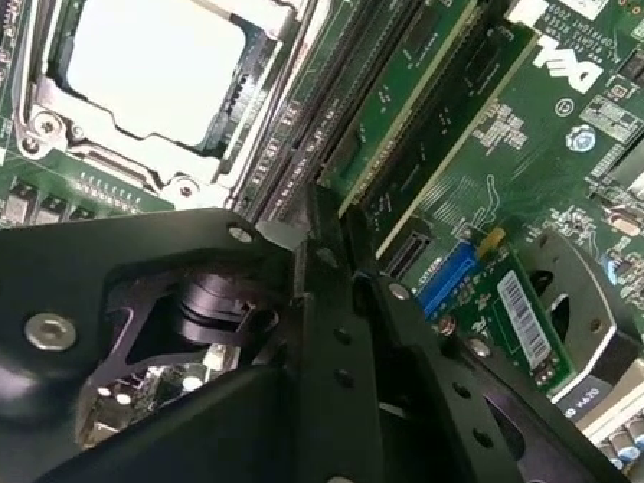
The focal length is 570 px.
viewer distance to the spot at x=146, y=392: 23 cm
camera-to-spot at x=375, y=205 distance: 17 cm
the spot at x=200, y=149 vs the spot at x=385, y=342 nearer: the spot at x=385, y=342
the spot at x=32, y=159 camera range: 18 cm
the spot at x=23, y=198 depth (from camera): 18 cm
